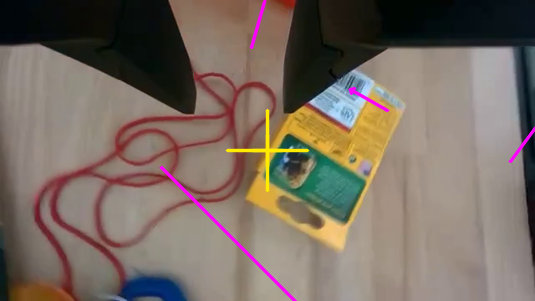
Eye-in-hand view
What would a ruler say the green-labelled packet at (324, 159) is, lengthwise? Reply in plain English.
Best guess, 4.4 in.
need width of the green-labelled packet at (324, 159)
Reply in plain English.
Roughly 2.8 in.
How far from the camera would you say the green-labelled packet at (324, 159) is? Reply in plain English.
About 6.8 in from the camera.
